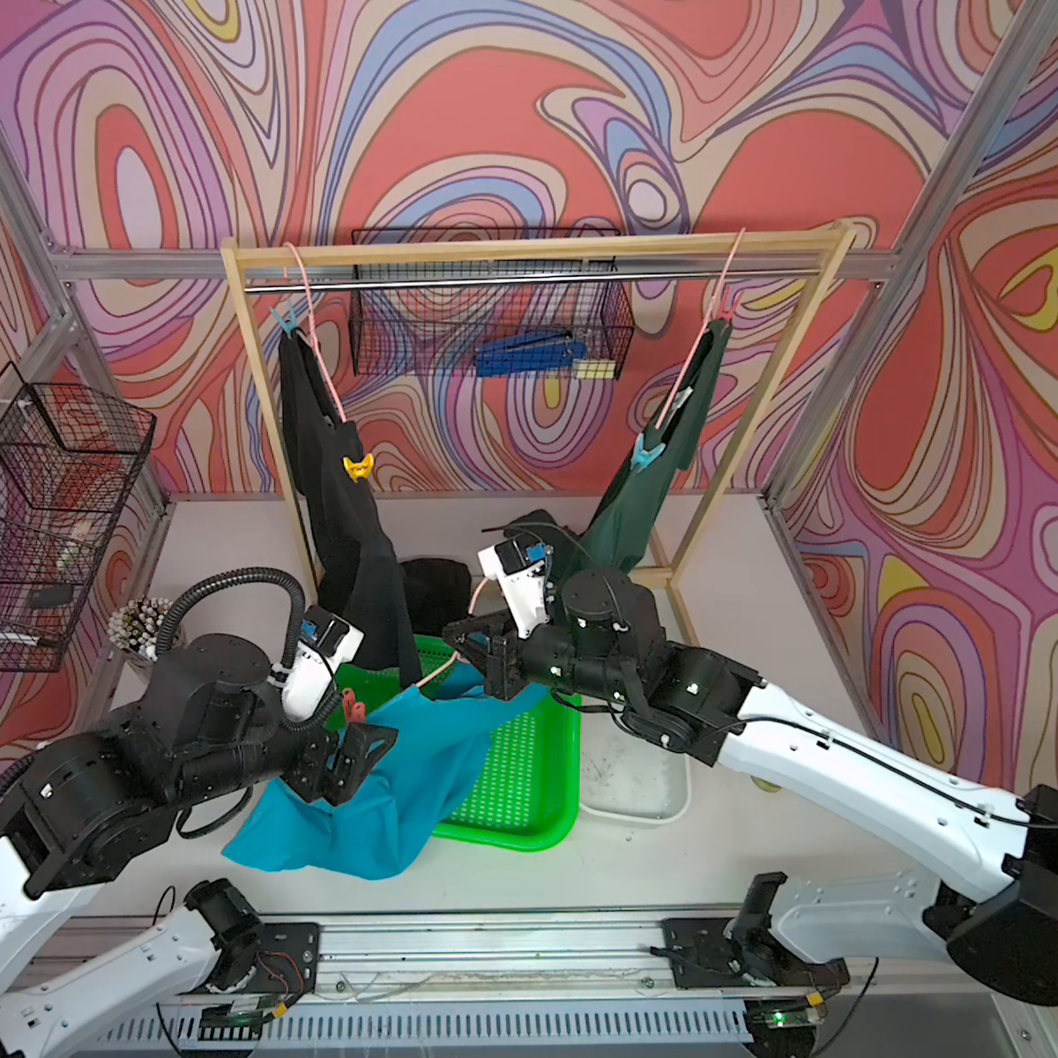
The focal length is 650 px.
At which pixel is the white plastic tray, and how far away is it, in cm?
(626, 775), 89.3 cm
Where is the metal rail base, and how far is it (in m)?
(437, 987), 0.743 m
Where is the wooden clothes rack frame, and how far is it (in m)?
(238, 255), 0.606 m
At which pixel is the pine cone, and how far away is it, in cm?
(122, 624), 82.4 cm
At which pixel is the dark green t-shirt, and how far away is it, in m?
(614, 537), 0.672 m
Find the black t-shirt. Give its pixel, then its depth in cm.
(368, 604), 68.1 cm
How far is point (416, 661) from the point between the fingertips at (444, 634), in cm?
8.3
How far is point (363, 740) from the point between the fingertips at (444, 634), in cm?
19.2
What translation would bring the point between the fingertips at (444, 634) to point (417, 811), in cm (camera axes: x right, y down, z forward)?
-3.1, 22.0, 8.4
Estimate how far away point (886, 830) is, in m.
0.446
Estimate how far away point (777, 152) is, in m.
0.825
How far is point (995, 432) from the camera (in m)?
0.770
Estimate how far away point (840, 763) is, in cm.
46.3
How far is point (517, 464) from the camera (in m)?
1.223
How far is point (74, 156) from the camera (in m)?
0.817
